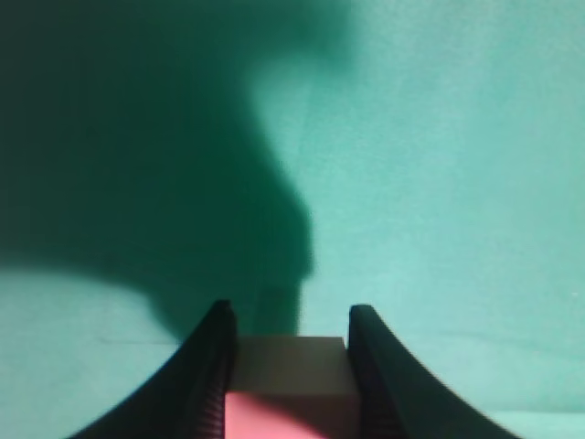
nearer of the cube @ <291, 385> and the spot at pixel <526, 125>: the cube @ <291, 385>
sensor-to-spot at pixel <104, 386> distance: 13.2 centimetres
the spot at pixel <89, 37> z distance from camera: 11.6 centimetres
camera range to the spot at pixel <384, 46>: 13.8 centimetres
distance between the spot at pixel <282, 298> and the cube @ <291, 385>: 4.1 centimetres
